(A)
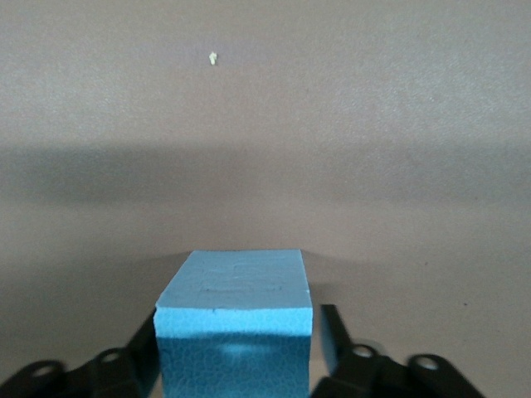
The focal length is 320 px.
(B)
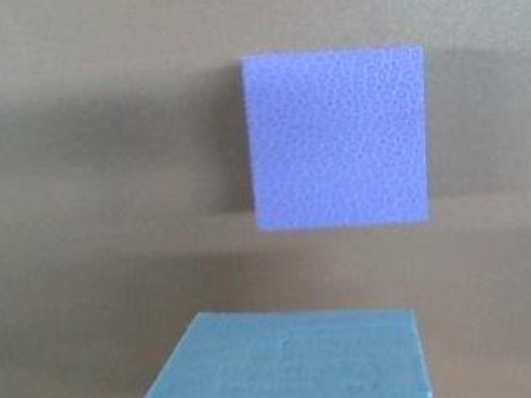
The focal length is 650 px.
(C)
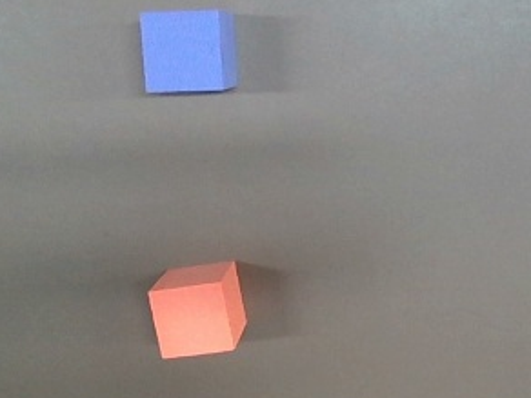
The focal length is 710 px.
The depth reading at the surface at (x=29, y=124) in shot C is 630 mm.
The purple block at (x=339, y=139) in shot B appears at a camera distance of 207 mm.
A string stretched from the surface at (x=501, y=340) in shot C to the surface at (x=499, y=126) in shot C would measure 193 mm.
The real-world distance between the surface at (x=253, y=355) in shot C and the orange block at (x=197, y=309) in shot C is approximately 95 mm.
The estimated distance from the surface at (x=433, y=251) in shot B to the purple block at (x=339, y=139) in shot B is 93 mm.
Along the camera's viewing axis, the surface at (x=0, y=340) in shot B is 303 mm out.
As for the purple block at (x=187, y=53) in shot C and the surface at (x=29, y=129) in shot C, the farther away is the surface at (x=29, y=129) in shot C.
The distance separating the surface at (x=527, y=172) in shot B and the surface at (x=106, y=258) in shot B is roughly 184 mm.
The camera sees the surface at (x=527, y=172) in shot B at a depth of 263 mm.
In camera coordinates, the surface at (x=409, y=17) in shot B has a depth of 254 mm.
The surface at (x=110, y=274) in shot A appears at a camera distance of 172 mm.
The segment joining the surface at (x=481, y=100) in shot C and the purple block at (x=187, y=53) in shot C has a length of 240 mm.
